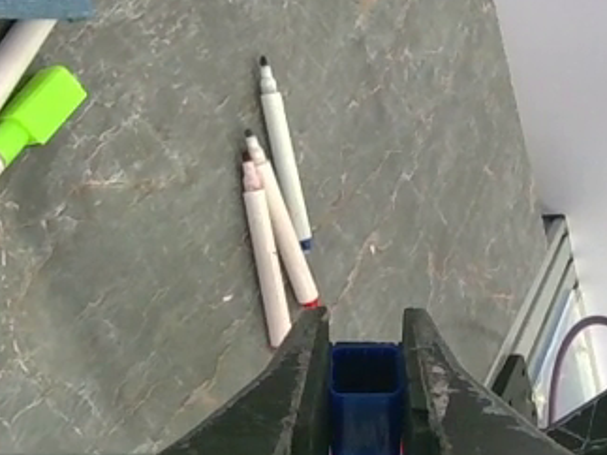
depth diff the point at (575, 328) - the point at (140, 166) ... 39.5 cm
farther target (the point at (228, 46), the point at (357, 318)) ... the point at (357, 318)
distance camera to the point at (594, 279) ... 73.9 cm
